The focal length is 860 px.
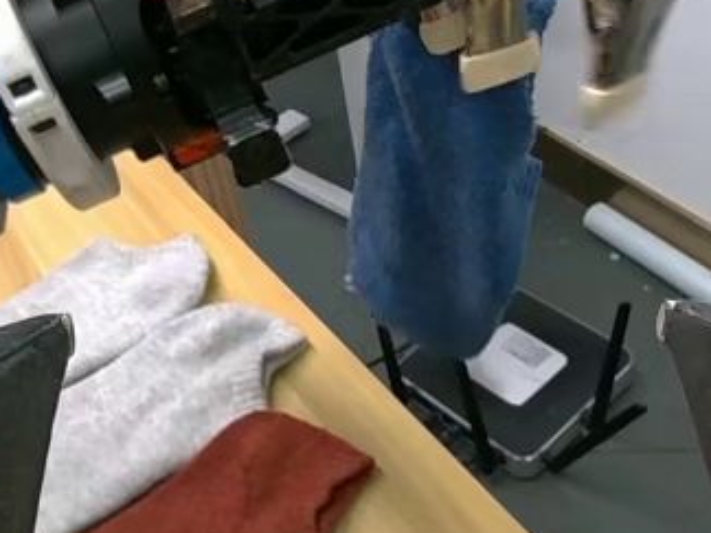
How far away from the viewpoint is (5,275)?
0.47 meters

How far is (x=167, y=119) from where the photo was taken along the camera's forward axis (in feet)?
0.64

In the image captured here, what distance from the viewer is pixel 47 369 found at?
95 mm

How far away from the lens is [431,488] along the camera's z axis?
1.139 feet

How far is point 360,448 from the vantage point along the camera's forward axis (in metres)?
0.37

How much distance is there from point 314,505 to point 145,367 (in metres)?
0.12

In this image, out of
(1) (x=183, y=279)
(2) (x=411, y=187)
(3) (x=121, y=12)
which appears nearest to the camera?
(3) (x=121, y=12)

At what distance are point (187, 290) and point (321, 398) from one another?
0.10 m

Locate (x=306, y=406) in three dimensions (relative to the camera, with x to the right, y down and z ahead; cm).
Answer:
(-2.3, 6.3, 38.6)

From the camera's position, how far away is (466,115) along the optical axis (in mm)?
272

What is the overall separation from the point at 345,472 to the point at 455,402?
75.8 cm

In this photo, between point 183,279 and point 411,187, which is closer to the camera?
point 411,187

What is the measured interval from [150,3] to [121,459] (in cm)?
24.1

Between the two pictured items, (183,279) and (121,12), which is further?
(183,279)

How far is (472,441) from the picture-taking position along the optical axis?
1.07m

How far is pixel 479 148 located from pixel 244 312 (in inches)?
6.95

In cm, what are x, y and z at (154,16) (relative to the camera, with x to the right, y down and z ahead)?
(-4.4, -5.5, 18.4)

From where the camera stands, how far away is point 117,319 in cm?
43.3

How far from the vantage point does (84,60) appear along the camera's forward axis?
179 mm

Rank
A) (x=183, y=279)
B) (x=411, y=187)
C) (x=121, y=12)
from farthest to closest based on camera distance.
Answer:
(x=183, y=279), (x=411, y=187), (x=121, y=12)

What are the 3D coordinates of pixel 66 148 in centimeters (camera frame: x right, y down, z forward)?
(-6.4, -2.6, 18.6)

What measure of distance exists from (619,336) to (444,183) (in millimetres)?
773
